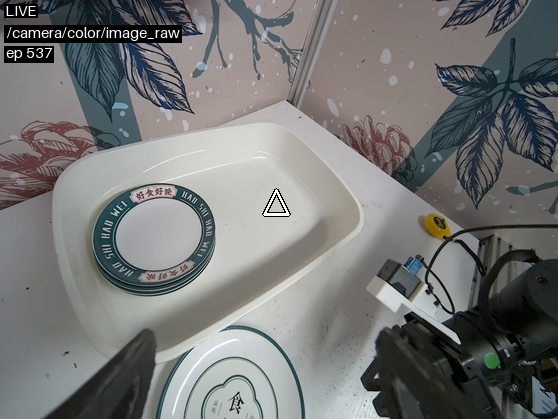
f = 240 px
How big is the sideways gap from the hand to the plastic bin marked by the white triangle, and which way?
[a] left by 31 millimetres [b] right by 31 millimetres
b

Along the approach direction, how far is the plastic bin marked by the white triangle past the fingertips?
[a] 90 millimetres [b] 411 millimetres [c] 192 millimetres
b

